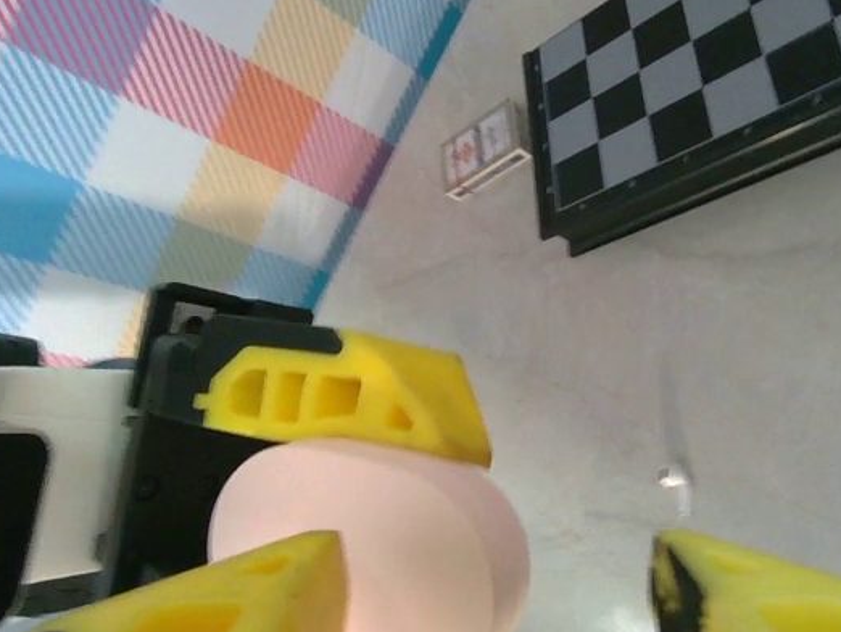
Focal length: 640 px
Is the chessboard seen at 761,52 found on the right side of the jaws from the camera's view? Yes.
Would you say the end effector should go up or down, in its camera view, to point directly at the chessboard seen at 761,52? Up.
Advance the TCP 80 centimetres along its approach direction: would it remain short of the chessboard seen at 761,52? No.
